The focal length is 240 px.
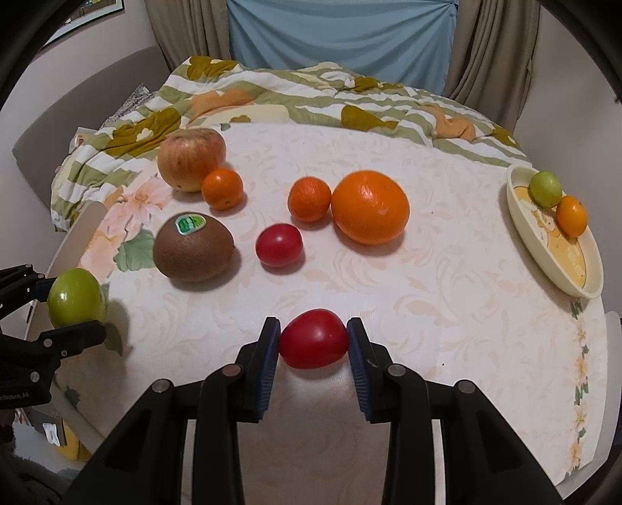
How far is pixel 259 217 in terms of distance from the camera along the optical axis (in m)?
0.197

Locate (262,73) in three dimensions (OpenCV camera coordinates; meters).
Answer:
(-0.177, -0.695, 0.642)

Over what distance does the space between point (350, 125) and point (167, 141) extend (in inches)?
21.77

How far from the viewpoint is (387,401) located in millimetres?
66

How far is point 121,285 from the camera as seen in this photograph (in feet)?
0.543

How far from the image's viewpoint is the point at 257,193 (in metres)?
0.212

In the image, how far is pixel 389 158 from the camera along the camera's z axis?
0.239 meters

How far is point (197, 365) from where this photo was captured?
0.445ft

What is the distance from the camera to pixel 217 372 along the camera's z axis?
7.5cm

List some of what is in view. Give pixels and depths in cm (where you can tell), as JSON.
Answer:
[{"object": "tomato", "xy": [313, 339], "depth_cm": 10.8}, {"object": "dish", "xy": [544, 249]}]

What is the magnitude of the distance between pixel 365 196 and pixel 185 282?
147 millimetres

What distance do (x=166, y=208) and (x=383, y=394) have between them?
0.245 meters

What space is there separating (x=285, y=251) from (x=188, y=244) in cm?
6.5

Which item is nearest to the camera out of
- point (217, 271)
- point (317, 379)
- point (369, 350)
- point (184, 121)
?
point (369, 350)

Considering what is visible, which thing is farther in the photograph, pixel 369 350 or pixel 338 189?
pixel 338 189

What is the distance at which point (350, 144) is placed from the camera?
0.830 ft

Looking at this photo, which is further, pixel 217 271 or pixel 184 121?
pixel 184 121

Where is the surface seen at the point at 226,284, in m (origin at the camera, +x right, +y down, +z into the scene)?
(-0.061, 0.014, 0.166)
